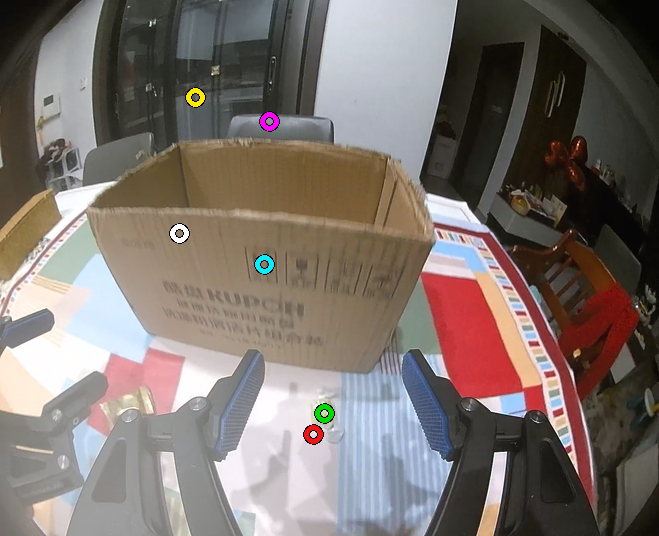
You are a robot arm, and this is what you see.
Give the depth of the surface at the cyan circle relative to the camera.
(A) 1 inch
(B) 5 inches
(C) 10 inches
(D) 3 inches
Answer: B
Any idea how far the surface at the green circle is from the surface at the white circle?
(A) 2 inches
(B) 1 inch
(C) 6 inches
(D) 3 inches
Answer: C
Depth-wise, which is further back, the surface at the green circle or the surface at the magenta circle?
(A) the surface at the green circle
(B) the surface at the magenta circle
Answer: B
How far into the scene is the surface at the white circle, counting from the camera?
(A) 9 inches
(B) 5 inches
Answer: B
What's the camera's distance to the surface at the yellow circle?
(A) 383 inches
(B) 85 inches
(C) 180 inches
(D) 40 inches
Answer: D
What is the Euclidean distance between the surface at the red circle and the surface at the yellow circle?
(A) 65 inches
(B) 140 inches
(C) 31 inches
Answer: A
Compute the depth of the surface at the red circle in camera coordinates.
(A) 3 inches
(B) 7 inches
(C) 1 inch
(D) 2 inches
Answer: B
